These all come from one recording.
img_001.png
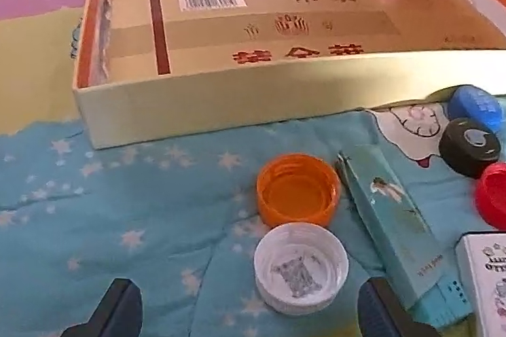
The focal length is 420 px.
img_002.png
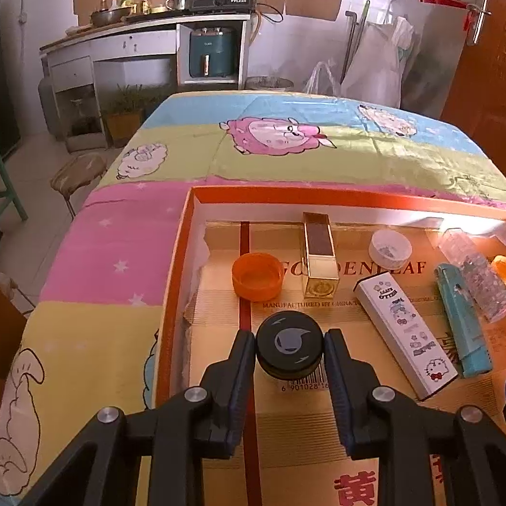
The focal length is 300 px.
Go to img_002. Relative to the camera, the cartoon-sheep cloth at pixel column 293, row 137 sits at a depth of 0.317 m.
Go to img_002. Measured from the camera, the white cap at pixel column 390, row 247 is 0.197 m away.
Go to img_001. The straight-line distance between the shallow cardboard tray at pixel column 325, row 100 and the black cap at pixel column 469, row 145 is 0.069 m.
